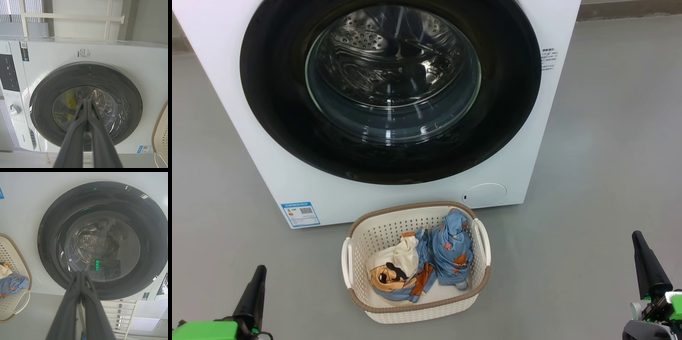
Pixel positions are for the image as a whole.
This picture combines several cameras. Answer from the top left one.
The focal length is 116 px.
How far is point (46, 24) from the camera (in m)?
1.14
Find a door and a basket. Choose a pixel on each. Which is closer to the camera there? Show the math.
Door: pixel (131, 93), depth: about 42.0 cm
Basket: pixel (158, 139), depth: about 49.9 cm
Comparison: 42.0 < 49.9
Answer: door
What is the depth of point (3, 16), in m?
1.12
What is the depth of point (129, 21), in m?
1.01
